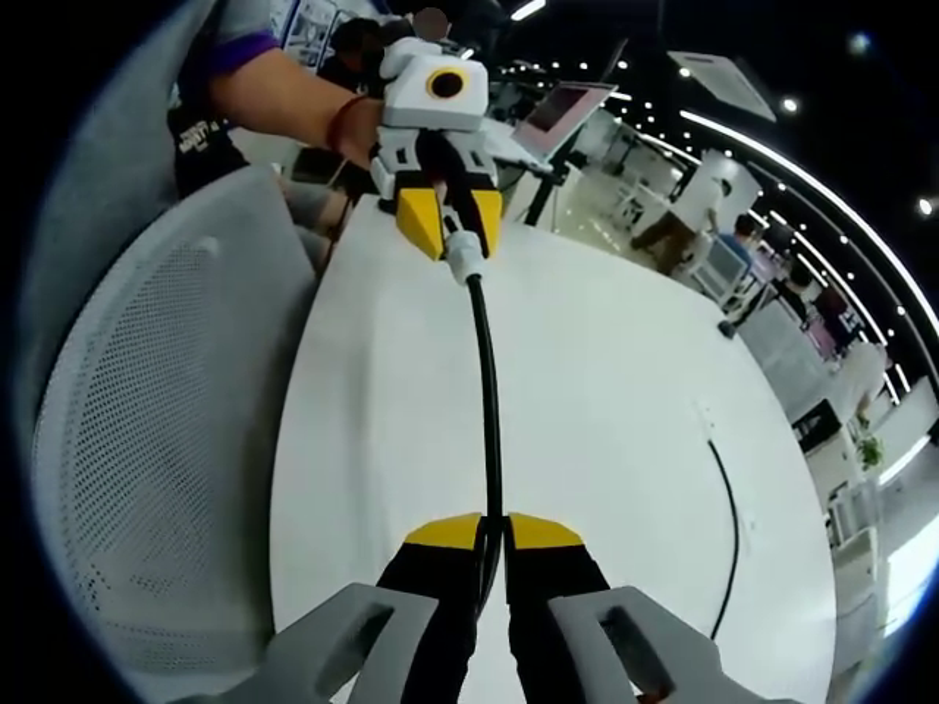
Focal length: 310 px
The distance from the camera to the gland comes out to 15.5 centimeters.
Width-wise, the gland comes in at 2.0 centimeters.
